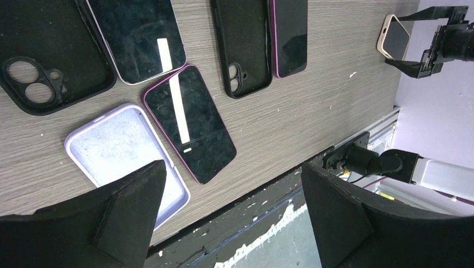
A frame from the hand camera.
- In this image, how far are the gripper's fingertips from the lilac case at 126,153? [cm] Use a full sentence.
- The separation between the fingertips and the lilac case at 126,153 measures 15.0 cm.
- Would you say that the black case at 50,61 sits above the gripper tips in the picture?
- Yes.
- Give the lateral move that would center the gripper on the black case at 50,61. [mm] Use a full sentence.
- The side offset from the fingertips to the black case at 50,61 works out to 144 mm to the left.
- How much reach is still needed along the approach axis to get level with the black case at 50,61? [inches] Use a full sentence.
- In the gripper's forward direction, the gap from the tips to the black case at 50,61 measures 3.3 in.
